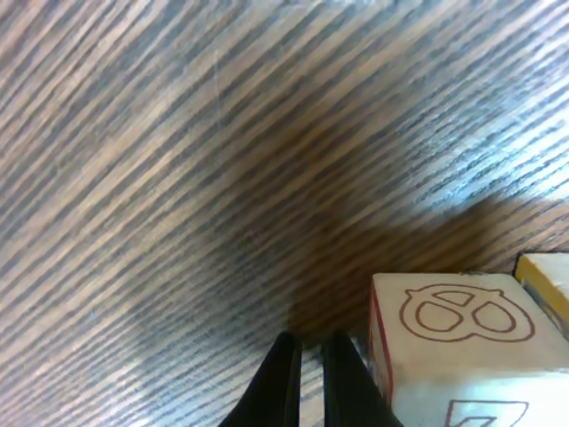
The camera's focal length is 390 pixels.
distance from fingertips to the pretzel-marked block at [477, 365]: 0.046 m
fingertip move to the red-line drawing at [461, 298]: 0.031 m right, 0.024 m up, 0.010 m back
